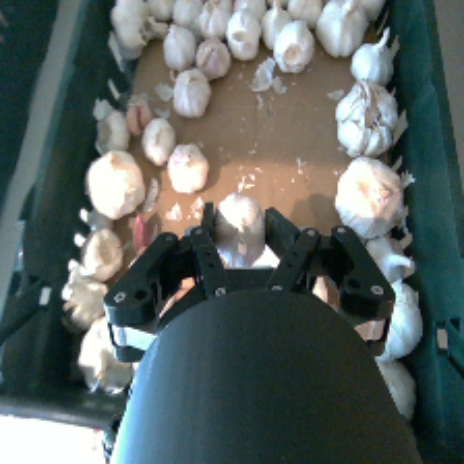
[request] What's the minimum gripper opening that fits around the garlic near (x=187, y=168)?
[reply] approx. 3.9 centimetres
